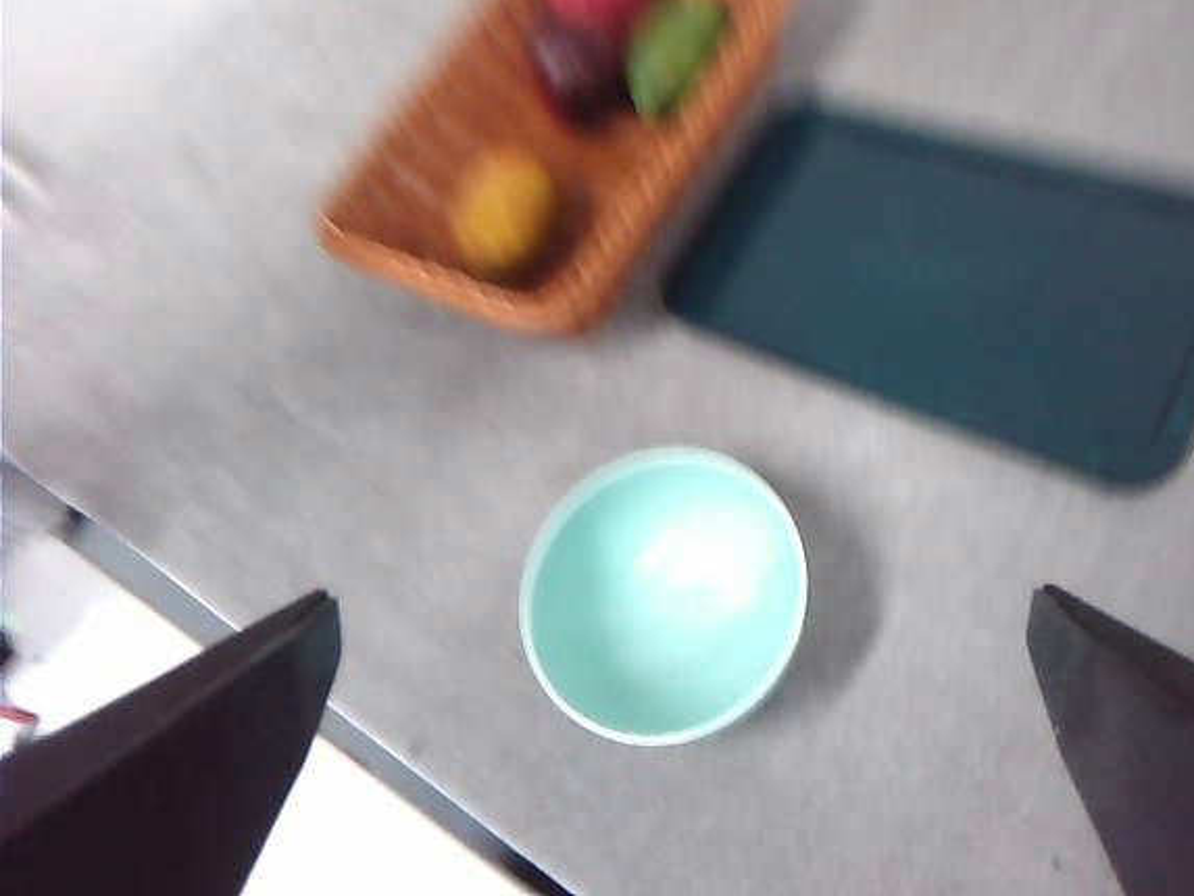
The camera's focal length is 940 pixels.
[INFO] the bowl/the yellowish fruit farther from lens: yellowish fruit
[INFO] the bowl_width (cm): 12.1
